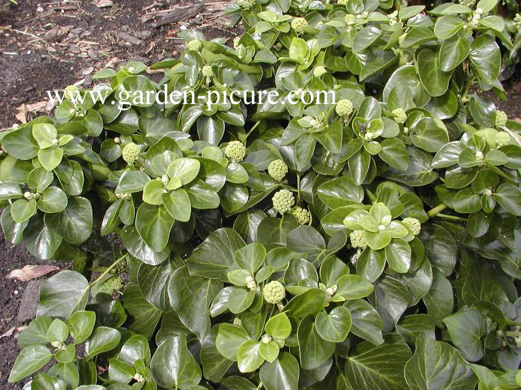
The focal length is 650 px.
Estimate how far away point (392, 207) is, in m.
0.740
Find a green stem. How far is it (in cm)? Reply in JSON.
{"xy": [109, 270], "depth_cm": 84.4}
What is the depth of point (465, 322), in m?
0.767
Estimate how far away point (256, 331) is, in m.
0.699
